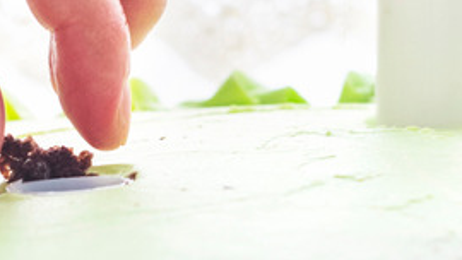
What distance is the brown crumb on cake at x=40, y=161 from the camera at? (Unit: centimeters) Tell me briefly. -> The brown crumb on cake at x=40, y=161 has a depth from the camera of 37.0 cm.
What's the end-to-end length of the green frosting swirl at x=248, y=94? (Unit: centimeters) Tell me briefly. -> The real-world length of the green frosting swirl at x=248, y=94 comes to approximately 3.3 cm.
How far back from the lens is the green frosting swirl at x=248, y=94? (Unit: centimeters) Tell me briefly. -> The distance from the camera to the green frosting swirl at x=248, y=94 is 49.7 cm.
